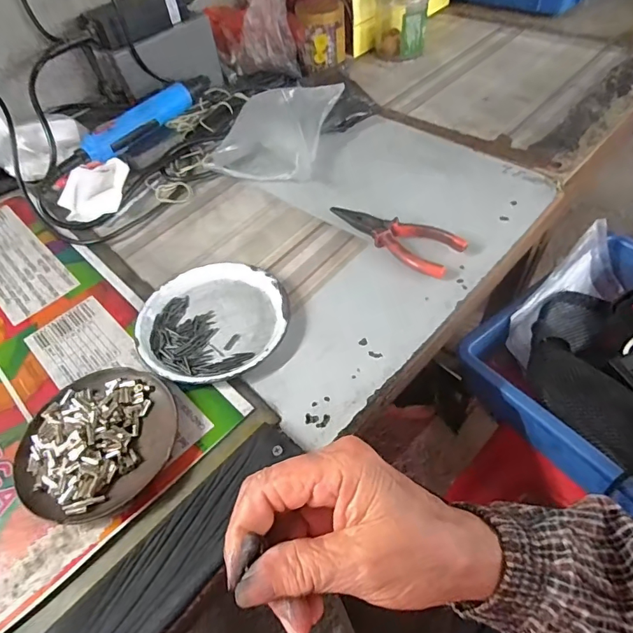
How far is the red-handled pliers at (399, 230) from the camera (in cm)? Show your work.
Edge pixels: (331, 207), (464, 251)
Real size parallel to the image plane ≈ 14.4 cm
Size in pixels = sqrt((464 - 331)^2 + (251 - 207)^2) = 140 px
Focal length ≈ 440 px
Depth = focal length * real size / size in pixels = 440 * 14.4 / 140 = 45.3 cm
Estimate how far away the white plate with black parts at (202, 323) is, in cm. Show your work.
Edge pixels: (135, 323), (288, 323)
Real size parallel to the image plane ≈ 13.9 cm
Size in pixels = 288 - 135 = 153 px
Depth = focal length * real size / size in pixels = 440 * 13.9 / 153 = 40.0 cm
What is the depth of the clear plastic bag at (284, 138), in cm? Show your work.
Edge pixels: (207, 165), (343, 85)
Real size parallel to the image plane ≈ 20.6 cm
Size in pixels = sqrt((343 - 207)^2 + (165 - 85)^2) = 158 px
Depth = focal length * real size / size in pixels = 440 * 20.6 / 158 = 57.4 cm
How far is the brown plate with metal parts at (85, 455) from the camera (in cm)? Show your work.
Edge pixels: (18, 445), (173, 445)
Real size parallel to the image plane ≈ 11.6 cm
Size in pixels = 173 - 18 = 155 px
Depth = focal length * real size / size in pixels = 440 * 11.6 / 155 = 32.9 cm
